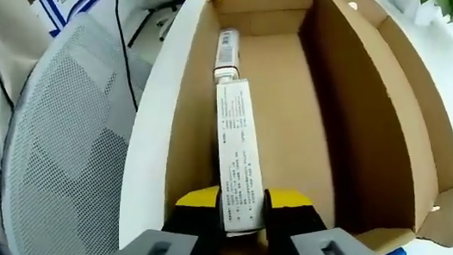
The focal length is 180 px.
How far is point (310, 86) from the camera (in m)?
0.21
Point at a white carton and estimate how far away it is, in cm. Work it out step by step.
Location: (238, 146)
Edge pixels: (218, 157), (257, 154)
Size in the image = √((257 - 218)² + (157 - 154)²) = 39 px
Real size ≈ 2.6 cm
Depth = focal length · real size / size in the image = 180 · 2.6 / 39 = 12.0 cm
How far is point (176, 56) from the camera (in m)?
0.28
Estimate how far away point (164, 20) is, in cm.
163.1
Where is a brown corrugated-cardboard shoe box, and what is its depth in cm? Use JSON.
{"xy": [355, 133], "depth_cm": 14.9}
